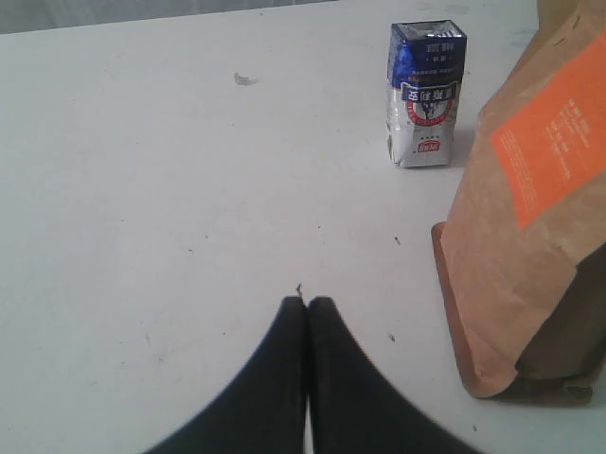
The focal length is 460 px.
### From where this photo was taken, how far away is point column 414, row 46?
313 mm

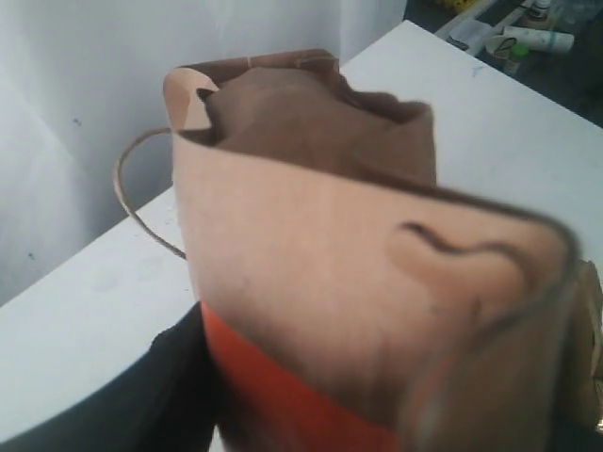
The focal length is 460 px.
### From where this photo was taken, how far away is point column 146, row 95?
572 mm

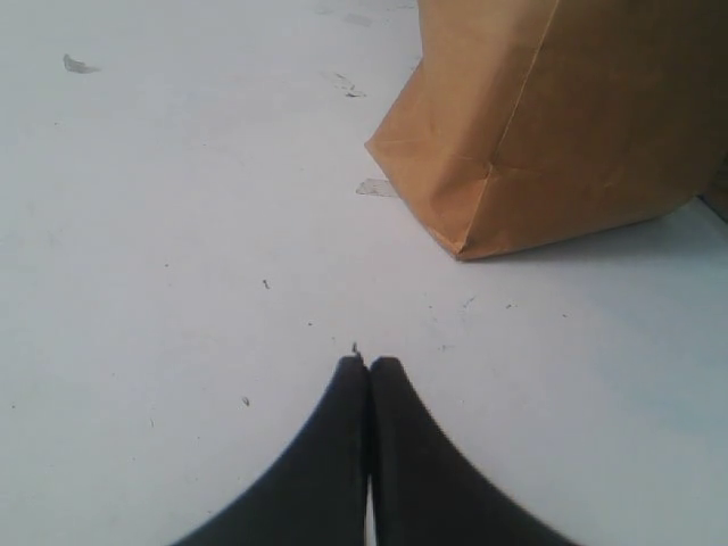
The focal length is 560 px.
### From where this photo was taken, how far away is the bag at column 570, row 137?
319 mm

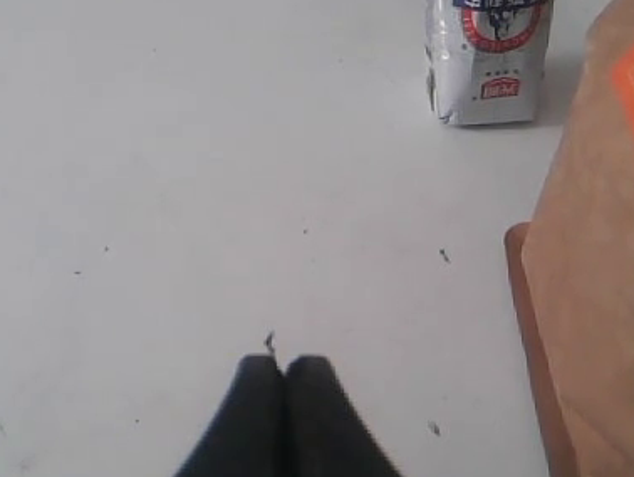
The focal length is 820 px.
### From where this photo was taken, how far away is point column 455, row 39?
336 mm

